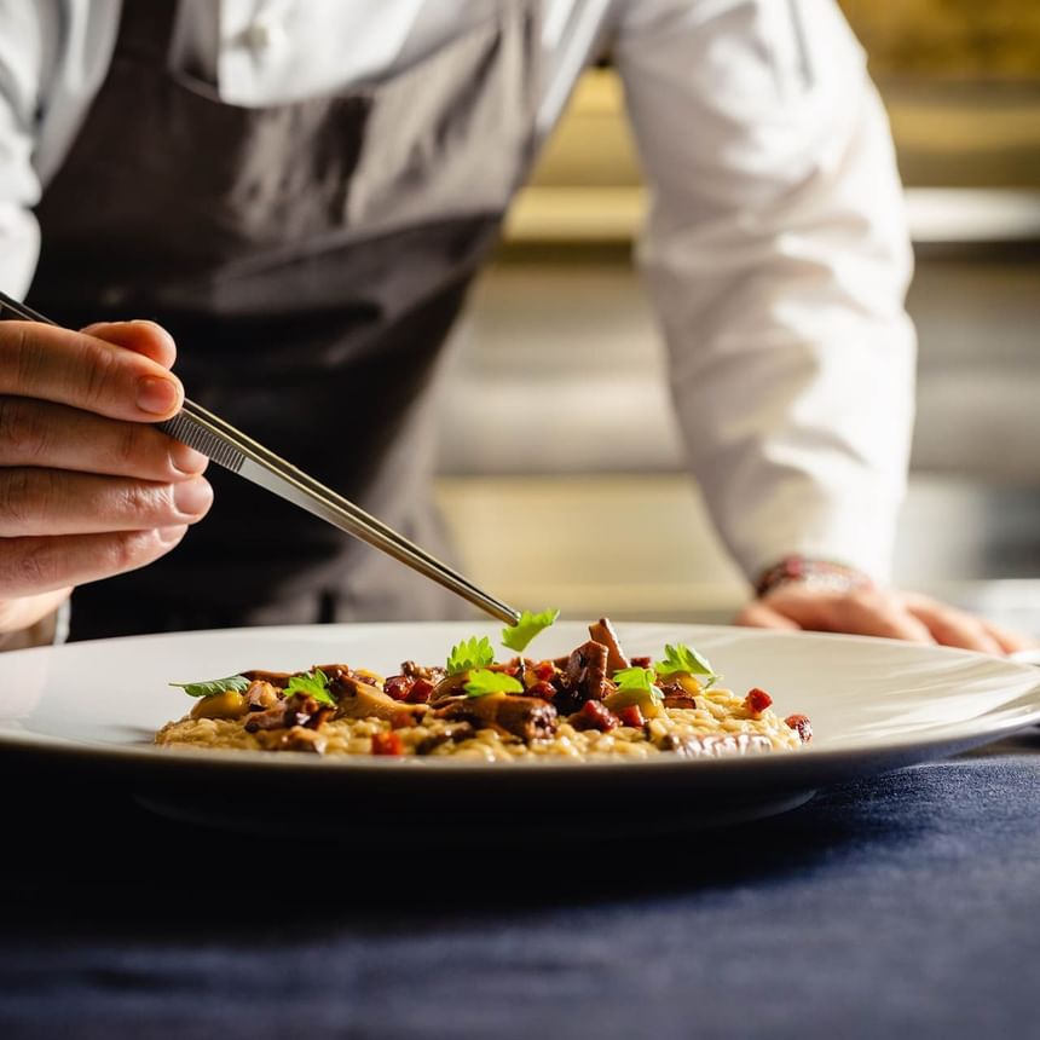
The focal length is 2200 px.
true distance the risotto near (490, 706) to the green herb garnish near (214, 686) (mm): 105
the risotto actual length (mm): 190
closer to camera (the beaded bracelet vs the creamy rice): creamy rice
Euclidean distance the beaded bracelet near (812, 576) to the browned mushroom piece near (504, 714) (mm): 436
